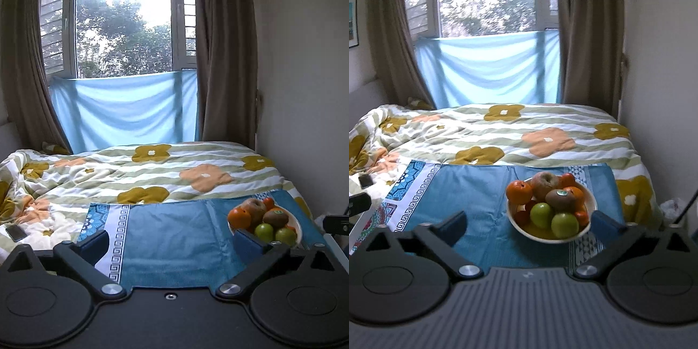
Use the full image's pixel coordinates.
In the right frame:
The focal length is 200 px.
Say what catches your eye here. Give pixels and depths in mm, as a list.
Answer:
- white bowl (592, 200): 443 mm
- brown apple (546, 183): 446 mm
- stickered kiwi (561, 200): 393 mm
- blue cloth (471, 193): 523 mm
- flowered duvet (497, 129): 1193 mm

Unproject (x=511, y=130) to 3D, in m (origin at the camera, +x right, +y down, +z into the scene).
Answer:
(-0.069, -0.258, 1.169)

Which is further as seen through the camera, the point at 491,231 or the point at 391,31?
the point at 391,31

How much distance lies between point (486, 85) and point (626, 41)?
1.259 m

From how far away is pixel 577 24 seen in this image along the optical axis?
44.14 inches

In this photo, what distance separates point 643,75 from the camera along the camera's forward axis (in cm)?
100.3

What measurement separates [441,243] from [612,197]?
480mm

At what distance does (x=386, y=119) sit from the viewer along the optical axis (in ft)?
4.153

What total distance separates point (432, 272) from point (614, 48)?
5.554 feet

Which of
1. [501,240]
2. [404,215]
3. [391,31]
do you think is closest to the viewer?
[501,240]

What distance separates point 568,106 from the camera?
1.398 m

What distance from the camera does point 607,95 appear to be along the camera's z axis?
1464 millimetres

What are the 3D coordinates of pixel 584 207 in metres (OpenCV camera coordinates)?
(0.142, 0.077, 0.453)

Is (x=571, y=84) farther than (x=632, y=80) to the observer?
Yes

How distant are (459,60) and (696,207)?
1.987 m

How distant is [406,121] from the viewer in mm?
1291

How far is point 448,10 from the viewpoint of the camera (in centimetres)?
122.8

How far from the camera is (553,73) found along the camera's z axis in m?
1.585
